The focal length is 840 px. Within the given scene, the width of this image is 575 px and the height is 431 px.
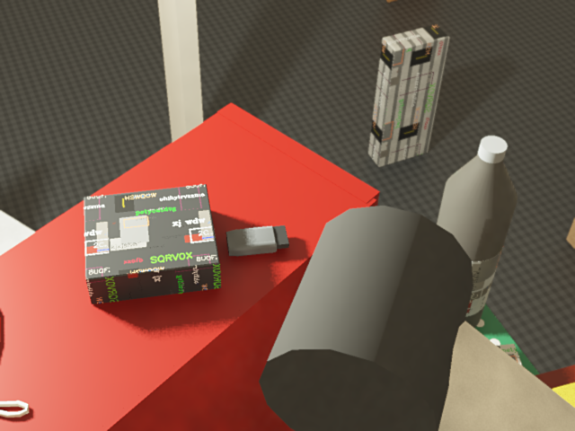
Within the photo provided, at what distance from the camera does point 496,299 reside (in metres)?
2.393

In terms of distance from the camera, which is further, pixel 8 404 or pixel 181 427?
pixel 181 427

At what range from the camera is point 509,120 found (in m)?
2.951

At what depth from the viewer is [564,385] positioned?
1.068 meters

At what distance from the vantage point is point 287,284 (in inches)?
23.28

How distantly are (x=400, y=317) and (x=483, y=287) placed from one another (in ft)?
2.533

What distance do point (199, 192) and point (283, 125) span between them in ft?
7.619

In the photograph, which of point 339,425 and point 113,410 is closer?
point 339,425

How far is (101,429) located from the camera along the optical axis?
500 millimetres

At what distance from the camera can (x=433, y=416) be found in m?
0.352

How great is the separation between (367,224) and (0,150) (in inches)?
102.08

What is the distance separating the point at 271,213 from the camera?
0.627m

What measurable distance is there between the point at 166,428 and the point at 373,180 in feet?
7.237

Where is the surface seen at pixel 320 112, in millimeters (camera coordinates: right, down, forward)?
(116, -363, 2957)

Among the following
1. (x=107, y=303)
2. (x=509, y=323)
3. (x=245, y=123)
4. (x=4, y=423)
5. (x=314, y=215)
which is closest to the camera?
(x=4, y=423)

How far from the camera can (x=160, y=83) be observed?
3.050 metres

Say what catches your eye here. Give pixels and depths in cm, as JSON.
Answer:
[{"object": "box", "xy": [150, 244], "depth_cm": 56.7}]

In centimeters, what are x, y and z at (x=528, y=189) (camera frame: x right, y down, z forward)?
(78.0, -8.6, 271.2)
